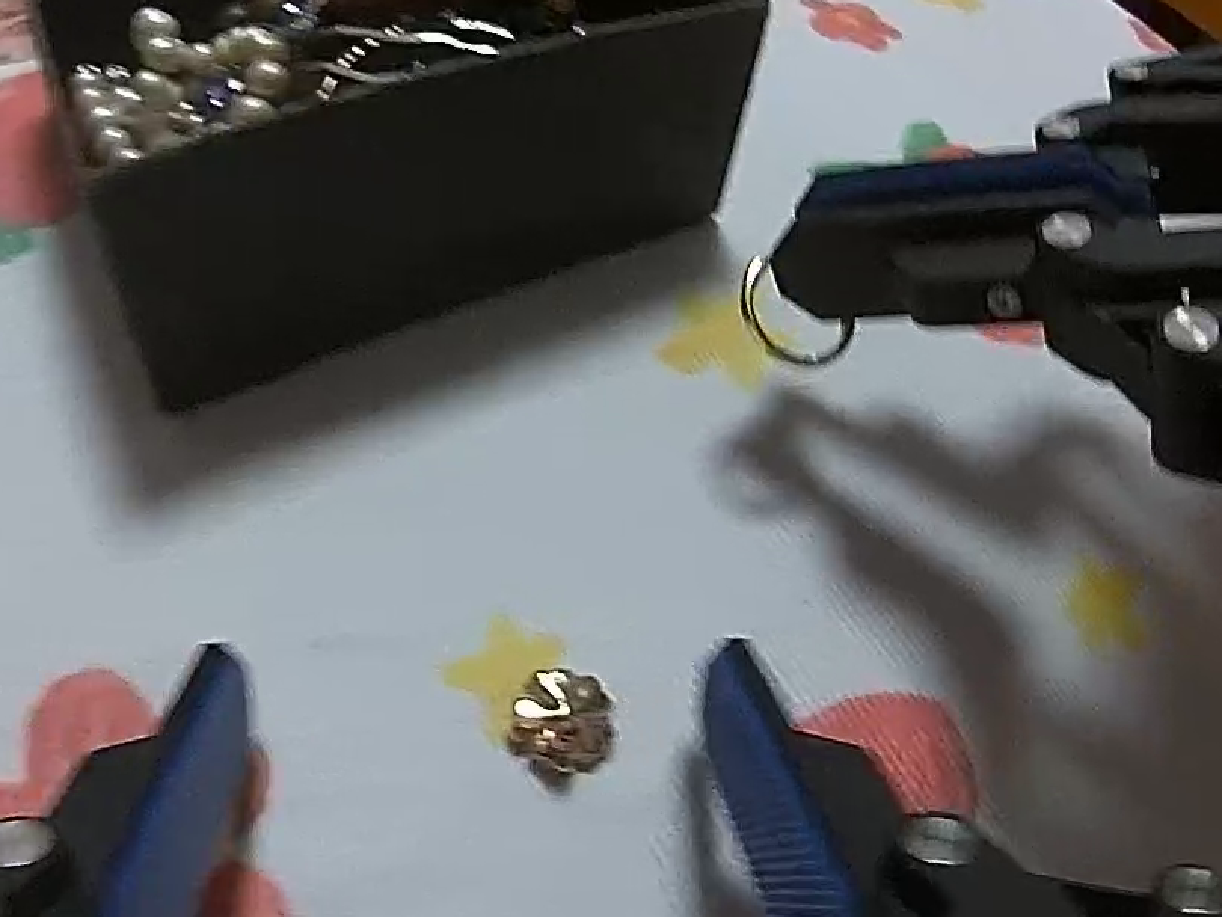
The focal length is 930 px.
Tell me how wide the gold flower charm at x=564, y=709 is.
About 0.6 inches
how far is the gold flower charm at x=564, y=709 from the black jewelry box at x=288, y=240 in real life
About 3.4 inches
